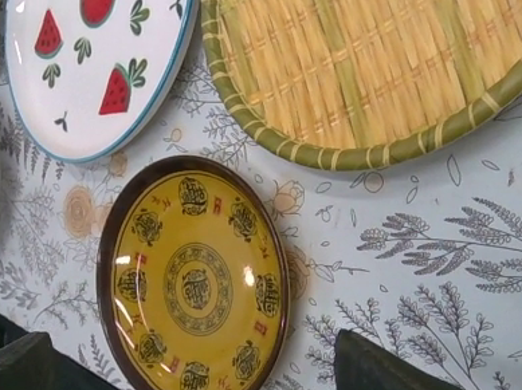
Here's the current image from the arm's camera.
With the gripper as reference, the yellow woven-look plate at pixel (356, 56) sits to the right.
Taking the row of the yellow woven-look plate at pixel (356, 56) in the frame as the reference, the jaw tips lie below it.
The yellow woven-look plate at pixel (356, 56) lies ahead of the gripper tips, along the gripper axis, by 14.0cm.
